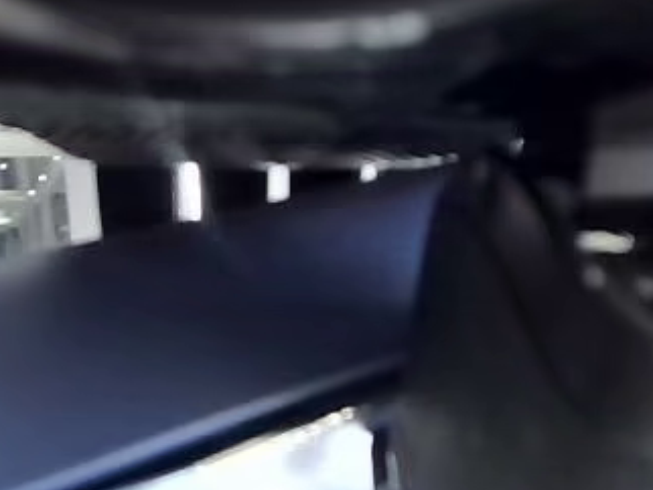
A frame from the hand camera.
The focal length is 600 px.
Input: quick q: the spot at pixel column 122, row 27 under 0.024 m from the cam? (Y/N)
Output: N
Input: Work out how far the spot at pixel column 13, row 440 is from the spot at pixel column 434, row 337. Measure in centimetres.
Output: Just about 4.9 cm.
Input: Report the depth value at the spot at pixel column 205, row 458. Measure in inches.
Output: Somewhere near 2.7 in.
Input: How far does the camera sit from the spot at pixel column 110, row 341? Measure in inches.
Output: Looks like 2.9 in.
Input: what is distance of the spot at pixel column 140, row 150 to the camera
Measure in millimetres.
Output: I'd estimate 66 mm.
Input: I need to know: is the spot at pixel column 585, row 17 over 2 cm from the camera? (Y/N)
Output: Y
